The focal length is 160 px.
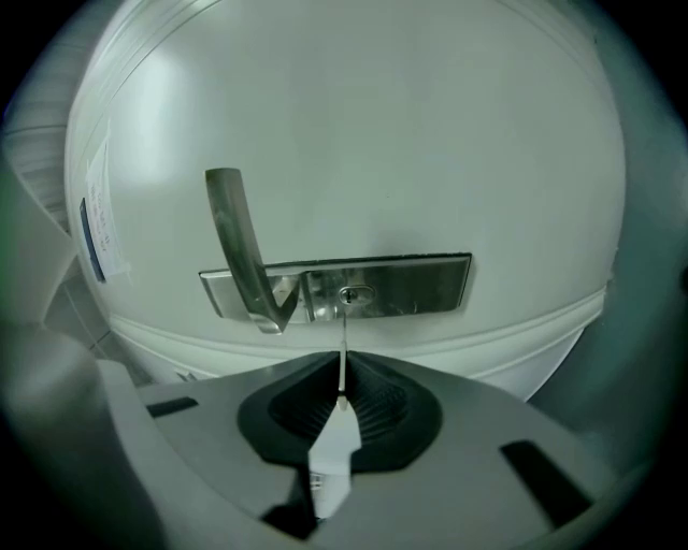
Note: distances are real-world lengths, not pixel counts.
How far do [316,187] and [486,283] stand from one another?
210 millimetres

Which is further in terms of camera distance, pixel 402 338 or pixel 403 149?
pixel 402 338

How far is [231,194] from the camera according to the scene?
88 mm

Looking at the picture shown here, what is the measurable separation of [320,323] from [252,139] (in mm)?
206

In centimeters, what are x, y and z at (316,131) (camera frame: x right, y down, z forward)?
(-2.5, -11.8, 10.8)

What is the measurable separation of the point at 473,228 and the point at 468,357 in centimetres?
19.9

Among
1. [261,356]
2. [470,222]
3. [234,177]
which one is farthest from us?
[261,356]

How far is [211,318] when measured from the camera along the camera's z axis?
199mm

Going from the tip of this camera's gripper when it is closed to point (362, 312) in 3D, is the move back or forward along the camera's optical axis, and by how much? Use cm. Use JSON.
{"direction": "forward", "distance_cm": 6.2}

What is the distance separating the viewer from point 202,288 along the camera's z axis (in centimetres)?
17.6

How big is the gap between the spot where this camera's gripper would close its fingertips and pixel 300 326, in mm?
99

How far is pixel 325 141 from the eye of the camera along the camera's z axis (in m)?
0.112

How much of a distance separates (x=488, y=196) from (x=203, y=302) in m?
0.369

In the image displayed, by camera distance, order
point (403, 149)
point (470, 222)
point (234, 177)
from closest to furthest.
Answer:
point (234, 177) < point (403, 149) < point (470, 222)

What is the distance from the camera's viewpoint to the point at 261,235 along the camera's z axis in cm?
14.5

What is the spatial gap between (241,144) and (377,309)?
0.213 metres

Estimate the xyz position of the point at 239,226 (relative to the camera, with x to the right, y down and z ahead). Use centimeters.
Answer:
(-7.3, -3.3, 9.7)

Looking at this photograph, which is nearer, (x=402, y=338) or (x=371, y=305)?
(x=371, y=305)

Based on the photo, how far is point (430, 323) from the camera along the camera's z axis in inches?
7.20

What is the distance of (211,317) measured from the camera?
19.8cm

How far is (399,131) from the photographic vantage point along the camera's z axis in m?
0.105

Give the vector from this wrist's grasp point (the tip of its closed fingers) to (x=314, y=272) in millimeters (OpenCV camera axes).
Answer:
(-23, -54, 44)

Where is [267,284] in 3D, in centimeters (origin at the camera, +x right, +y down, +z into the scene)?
(-6.6, 0.9, 12.7)

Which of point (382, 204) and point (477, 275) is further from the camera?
point (477, 275)

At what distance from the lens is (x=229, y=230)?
92mm

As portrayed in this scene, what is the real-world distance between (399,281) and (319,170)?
124 mm

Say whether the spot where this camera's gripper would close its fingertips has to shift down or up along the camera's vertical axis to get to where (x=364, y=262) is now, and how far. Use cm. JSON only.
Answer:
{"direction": "up", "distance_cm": 6.3}
